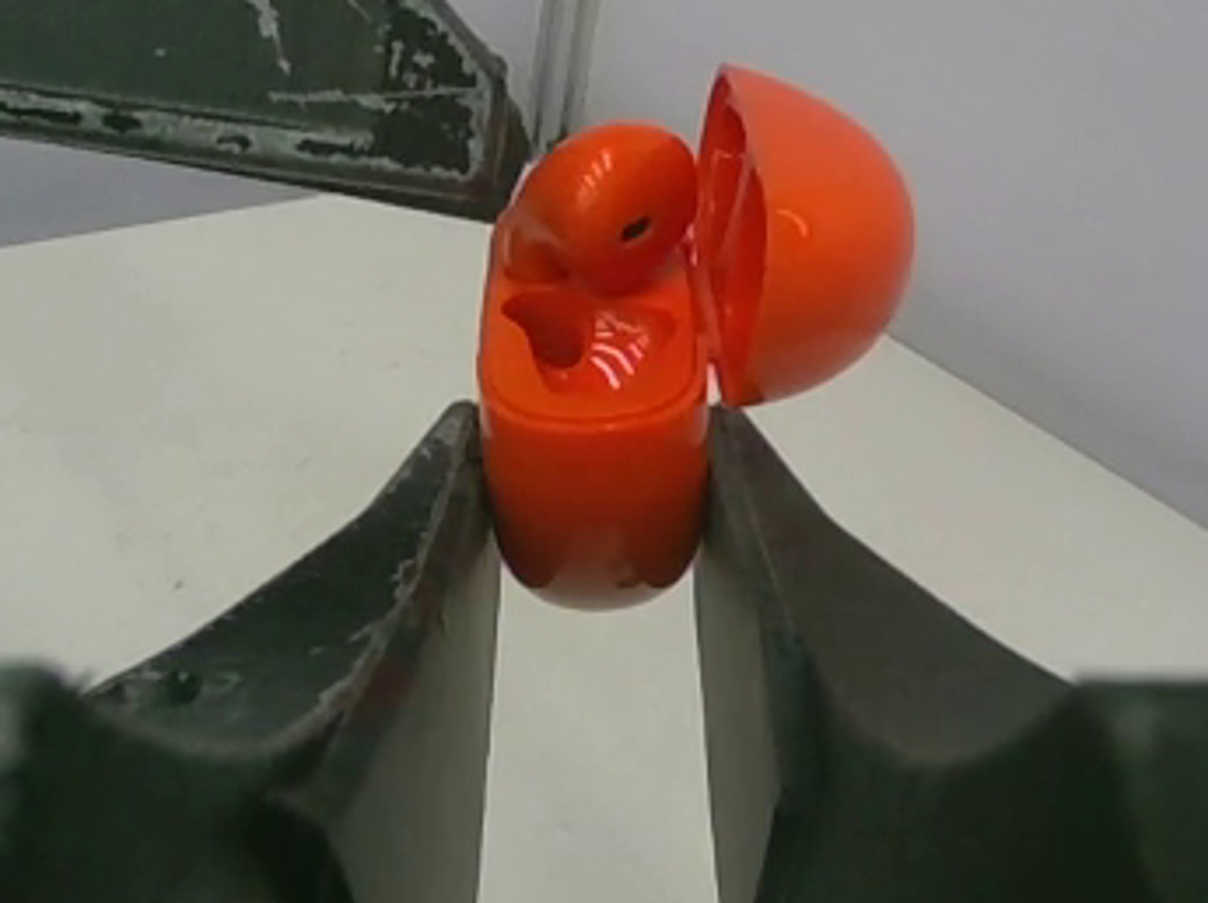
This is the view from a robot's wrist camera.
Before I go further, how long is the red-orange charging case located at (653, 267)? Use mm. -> 48 mm
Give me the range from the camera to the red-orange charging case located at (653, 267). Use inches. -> 5.0 in
